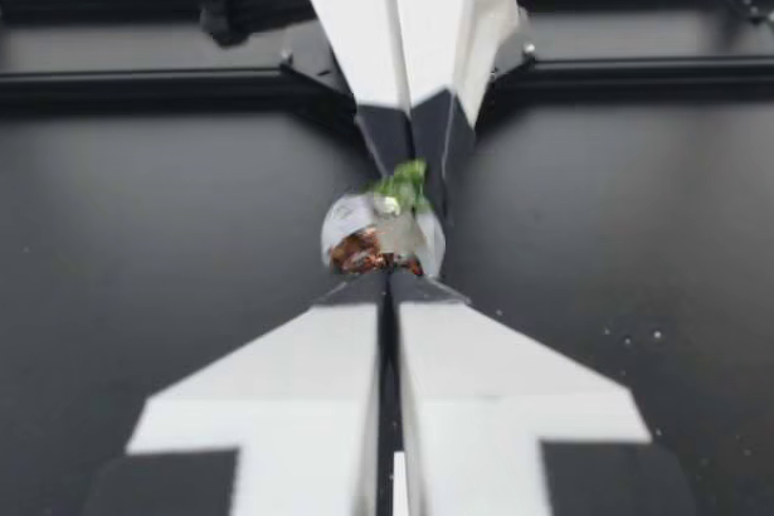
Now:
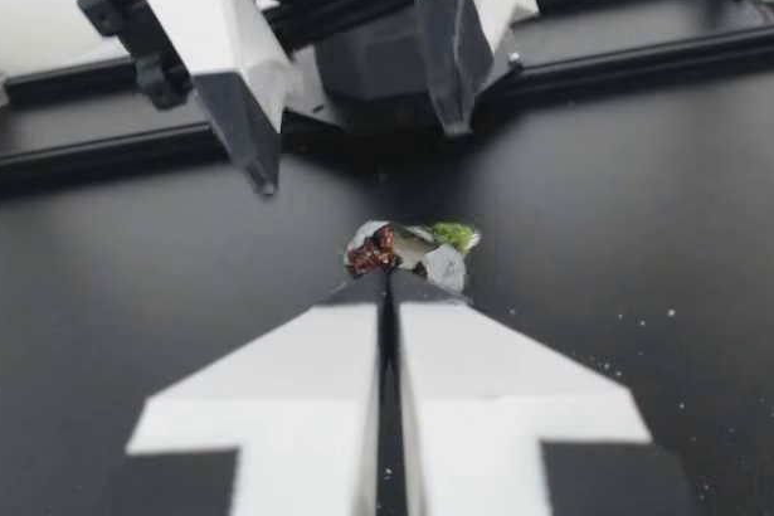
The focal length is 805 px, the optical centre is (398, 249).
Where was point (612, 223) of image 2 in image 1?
[606, 233]
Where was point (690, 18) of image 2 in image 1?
[706, 33]
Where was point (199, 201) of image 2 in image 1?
[191, 151]
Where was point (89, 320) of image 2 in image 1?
[67, 258]
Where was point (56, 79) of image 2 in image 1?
[53, 0]
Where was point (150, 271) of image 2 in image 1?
[134, 216]
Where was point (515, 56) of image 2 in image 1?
[530, 47]
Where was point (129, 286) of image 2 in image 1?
[111, 228]
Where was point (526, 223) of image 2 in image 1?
[521, 220]
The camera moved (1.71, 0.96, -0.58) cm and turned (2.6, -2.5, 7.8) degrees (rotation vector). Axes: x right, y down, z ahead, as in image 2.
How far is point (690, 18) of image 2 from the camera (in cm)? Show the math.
Match in image 1: (706, 33)
Lens distortion: small
Corrected for the turn = (706, 33) rotated by (-2.6, 2.5, -7.8) degrees = (713, 26)
Shift in x = 713 − 690 = 23 px
Pixels from centre = 713 − 398 = 315 px
Depth = (focal length × move right − pixels from centre × move ahead) / shift = (805 × 1.71 − 315 × (-0.58)) / 23 = (1376.55 − (-182.7)) / 23 = 1559.25 / 23 = 67.8 cm
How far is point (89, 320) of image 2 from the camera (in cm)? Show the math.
Match in image 1: (67, 258)
Lens distortion: small
Corrected for the turn = (67, 258) rotated by (-2.6, 2.5, -7.8) degrees = (113, 336)
Shift in x = 113 − 89 = 24 px
Pixels from centre = 113 − 398 = -285 px
Depth = (focal length × move right − pixels from centre × move ahead) / shift = (805 × 1.71 − (-285) × (-0.58)) / 24 = (1376.55 − 165.3) / 24 = 1211.25 / 24 = 50.5 cm
